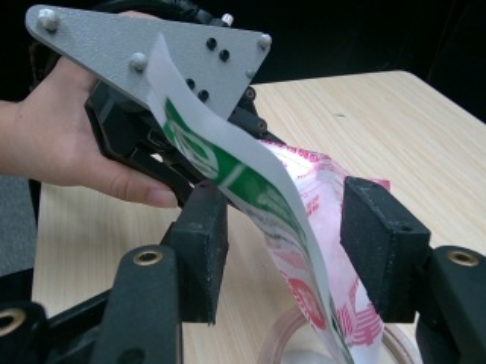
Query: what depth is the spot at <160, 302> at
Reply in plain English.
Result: 0.06 m or so.
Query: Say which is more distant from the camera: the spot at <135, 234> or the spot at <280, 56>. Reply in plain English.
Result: The spot at <280, 56> is deeper.
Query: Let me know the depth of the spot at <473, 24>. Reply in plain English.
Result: Somewhere near 1.24 m.
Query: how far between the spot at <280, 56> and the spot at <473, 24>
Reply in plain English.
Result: It's about 0.77 m.
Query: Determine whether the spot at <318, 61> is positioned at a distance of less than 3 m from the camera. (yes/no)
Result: Yes
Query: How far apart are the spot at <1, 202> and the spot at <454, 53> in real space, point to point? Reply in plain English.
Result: Around 1.78 m.
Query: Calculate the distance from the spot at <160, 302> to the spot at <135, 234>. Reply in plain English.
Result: About 0.26 m, straight-line.
